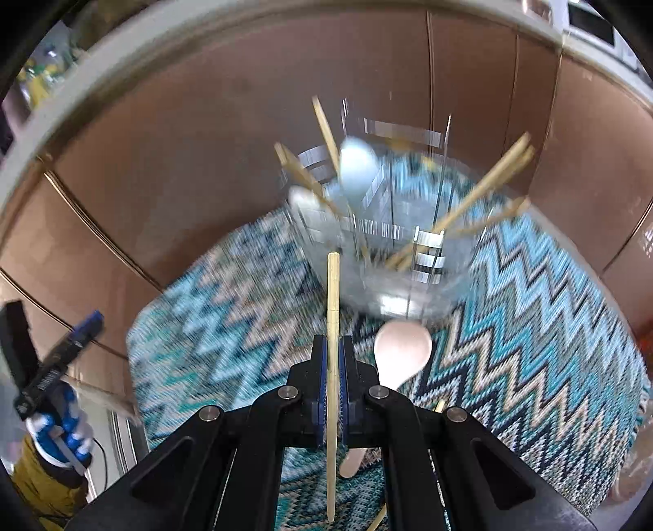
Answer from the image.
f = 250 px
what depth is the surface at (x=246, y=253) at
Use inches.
12.6 inches
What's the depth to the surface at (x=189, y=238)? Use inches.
13.2 inches
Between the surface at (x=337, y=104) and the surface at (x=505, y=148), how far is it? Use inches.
20.7 inches
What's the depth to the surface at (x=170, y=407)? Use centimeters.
22.1 centimeters
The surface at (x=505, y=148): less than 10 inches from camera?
no
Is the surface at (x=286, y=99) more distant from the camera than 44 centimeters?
no
